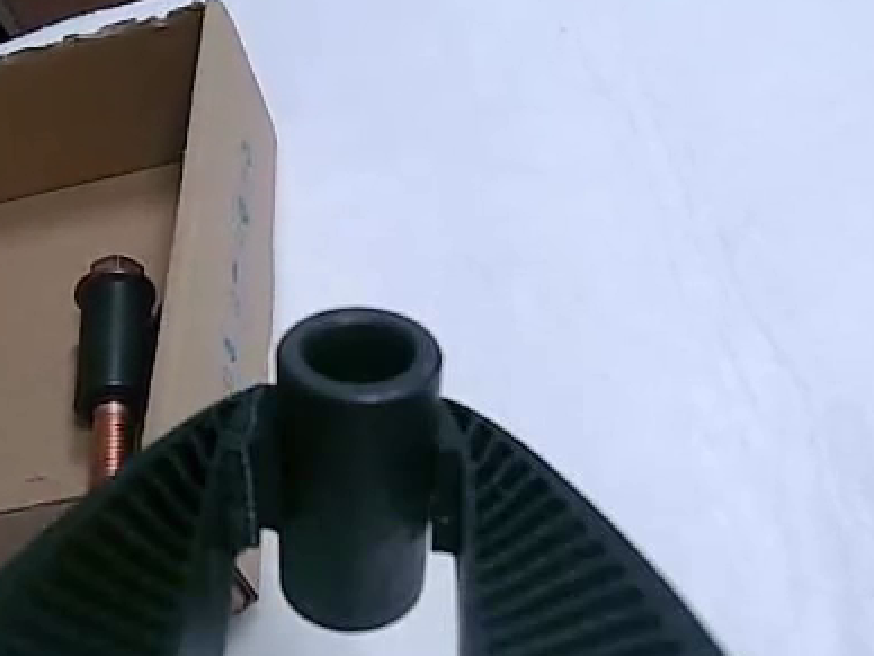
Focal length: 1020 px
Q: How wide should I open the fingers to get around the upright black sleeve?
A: ~0.9 inches
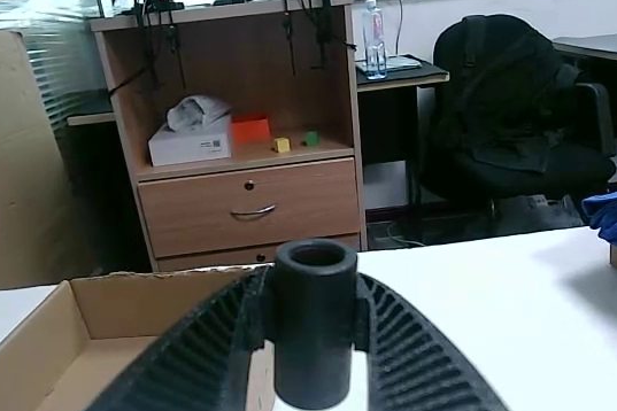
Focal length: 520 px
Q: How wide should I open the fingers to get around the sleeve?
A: ~0.8 inches
